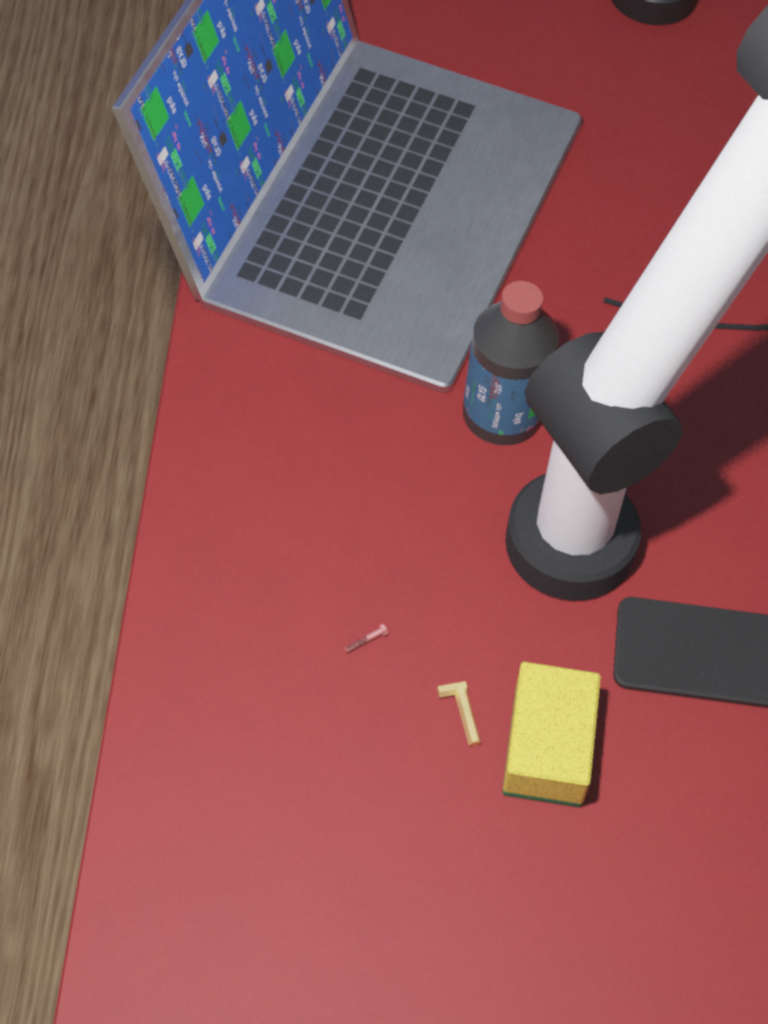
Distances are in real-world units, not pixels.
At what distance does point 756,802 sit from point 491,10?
0.808 meters

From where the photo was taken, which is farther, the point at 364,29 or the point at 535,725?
the point at 364,29

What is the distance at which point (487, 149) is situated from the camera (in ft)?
5.421

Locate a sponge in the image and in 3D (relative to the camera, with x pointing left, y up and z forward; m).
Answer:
(551, 735), at (-0.117, -0.156, 1.320)

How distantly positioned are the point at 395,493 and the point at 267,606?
14.1 cm

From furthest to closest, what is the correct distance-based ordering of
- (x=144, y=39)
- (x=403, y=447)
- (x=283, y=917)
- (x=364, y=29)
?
(x=144, y=39) → (x=364, y=29) → (x=403, y=447) → (x=283, y=917)

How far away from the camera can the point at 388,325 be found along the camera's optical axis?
1543 mm

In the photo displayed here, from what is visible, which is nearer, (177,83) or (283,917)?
(283,917)

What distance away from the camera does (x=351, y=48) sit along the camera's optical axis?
1708 millimetres

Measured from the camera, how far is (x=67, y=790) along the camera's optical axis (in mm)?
2137

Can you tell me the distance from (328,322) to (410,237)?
115 millimetres

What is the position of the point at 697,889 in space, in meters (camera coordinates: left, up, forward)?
(-0.216, -0.260, 1.308)

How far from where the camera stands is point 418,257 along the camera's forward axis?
1583 millimetres

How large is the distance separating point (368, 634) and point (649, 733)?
0.216m

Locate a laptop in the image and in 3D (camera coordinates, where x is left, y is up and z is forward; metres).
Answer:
(337, 180), at (0.040, 0.284, 1.625)

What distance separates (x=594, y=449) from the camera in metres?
1.263

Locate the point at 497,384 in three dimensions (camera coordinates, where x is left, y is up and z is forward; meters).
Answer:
(-0.086, 0.096, 1.435)

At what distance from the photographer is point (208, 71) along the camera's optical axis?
149.7 cm

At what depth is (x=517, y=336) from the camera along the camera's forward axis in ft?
4.606
